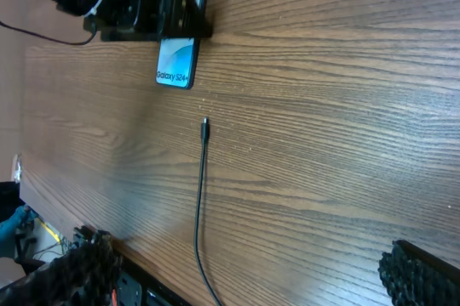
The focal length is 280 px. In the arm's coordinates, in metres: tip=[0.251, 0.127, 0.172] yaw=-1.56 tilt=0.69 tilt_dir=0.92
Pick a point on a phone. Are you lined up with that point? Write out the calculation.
Phone: at (178, 52)
Where the gripper would land if it went straight down: (369, 187)
Offset right in the picture ~ -0.250 m
Offset up in the picture ~ 0.164 m
Picture right, in the arm's axes = (cos(yaw), sin(yaw)) = (cos(-1.56), sin(-1.56)) = (0.011, -1.000)
Picture up, in the arm's axes = (-sin(yaw), cos(yaw)) = (1.000, 0.011)
Move = offset right * picture right + offset up * picture up = -0.250 * (0.011, -1.000) + 0.164 * (1.000, 0.011) = (0.161, 0.252) m
New position = tip + move = (0.251, 0.127) + (0.161, 0.252) = (0.412, 0.379) m
Length of the move = sqrt(0.161**2 + 0.252**2) = 0.299 m
Lined up (within 0.02 m)? 0.299 >= 0.02, so no
